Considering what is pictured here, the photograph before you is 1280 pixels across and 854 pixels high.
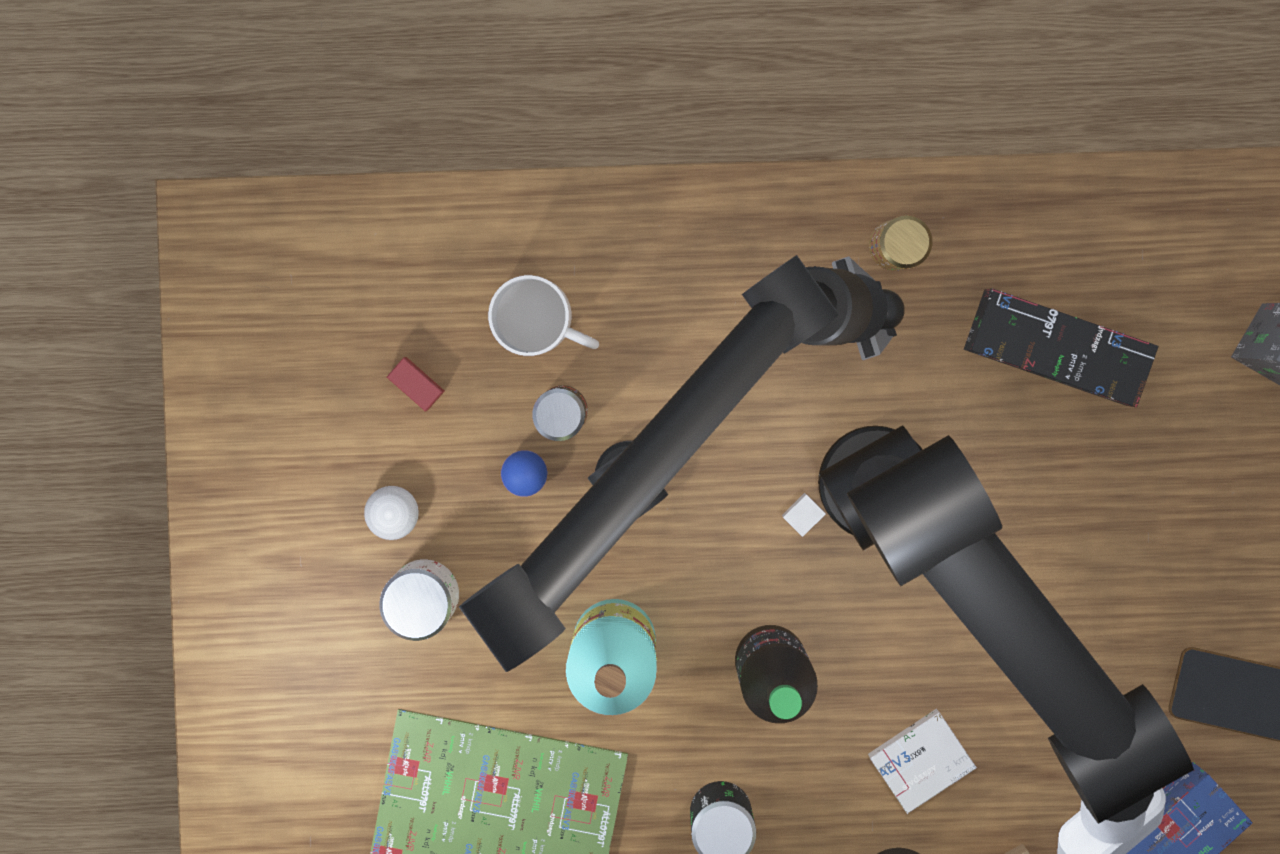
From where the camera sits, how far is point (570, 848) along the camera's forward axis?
8.817ft

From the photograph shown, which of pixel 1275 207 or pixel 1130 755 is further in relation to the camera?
pixel 1275 207

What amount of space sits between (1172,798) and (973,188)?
67.3cm

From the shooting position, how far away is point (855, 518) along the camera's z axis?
2.54 m

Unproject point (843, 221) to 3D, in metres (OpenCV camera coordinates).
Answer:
(0.215, -0.217, 2.668)

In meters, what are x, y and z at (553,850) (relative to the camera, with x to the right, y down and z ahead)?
(-0.092, 0.451, 2.688)

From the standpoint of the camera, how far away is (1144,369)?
260.8 cm

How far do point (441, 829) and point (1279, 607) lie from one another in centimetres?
92.3

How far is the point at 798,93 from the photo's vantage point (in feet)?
11.22

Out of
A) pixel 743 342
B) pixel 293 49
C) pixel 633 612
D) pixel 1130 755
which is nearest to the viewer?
pixel 743 342

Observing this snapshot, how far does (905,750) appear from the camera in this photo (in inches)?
104.86

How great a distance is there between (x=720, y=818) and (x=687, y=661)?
0.629 feet

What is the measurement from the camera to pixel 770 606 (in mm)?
2686

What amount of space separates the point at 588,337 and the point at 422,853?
0.58 metres

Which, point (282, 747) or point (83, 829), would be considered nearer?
point (282, 747)

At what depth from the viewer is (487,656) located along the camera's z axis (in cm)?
268.9

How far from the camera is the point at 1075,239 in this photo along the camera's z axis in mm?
2668
